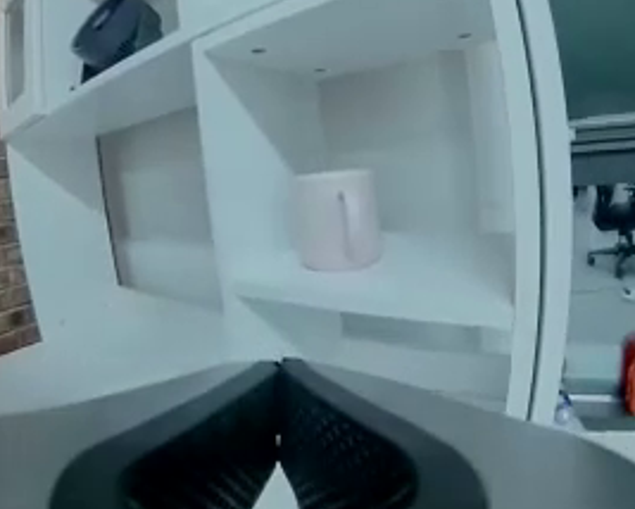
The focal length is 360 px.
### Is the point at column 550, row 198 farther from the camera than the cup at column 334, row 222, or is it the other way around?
The cup at column 334, row 222.

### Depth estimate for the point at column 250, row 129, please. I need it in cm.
Its depth is about 37.2cm.

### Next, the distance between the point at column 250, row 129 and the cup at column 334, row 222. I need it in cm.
That's roughly 14.4cm.

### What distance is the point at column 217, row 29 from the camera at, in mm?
The point at column 217, row 29 sits about 288mm away.

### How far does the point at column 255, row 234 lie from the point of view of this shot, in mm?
Estimated at 390mm.

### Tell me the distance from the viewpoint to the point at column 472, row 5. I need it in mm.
Maybe 253mm.

